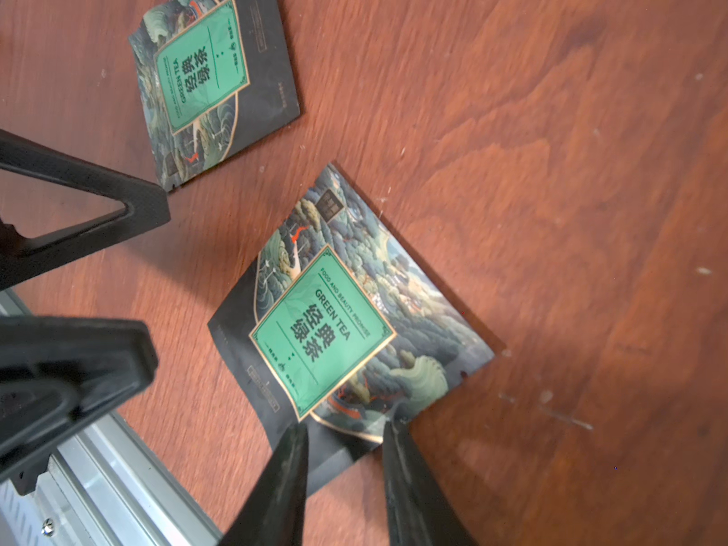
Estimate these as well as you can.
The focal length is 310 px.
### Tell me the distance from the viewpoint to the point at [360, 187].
10.7 centimeters

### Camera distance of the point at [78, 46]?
18.4 centimeters

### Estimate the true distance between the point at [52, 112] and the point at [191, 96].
15.4 centimeters

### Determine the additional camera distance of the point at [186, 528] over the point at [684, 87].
6.6 centimeters

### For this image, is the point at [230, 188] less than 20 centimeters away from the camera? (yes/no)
yes

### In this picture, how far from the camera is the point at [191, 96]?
13.5 centimeters

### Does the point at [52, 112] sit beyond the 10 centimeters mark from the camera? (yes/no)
yes

